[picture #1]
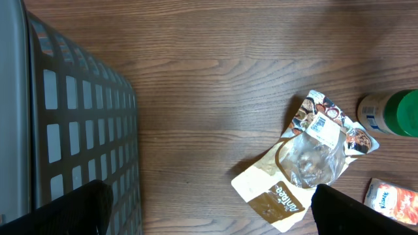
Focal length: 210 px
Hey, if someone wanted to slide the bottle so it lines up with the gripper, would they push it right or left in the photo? left
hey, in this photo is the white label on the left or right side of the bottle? left
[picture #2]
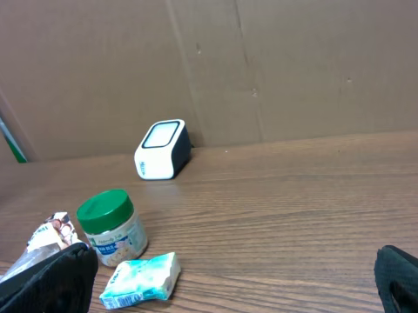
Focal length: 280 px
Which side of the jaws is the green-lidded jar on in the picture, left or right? left
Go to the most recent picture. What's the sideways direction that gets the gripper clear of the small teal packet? right
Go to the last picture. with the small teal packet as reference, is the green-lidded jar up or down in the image up
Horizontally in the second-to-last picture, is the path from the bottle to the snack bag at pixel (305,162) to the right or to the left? left
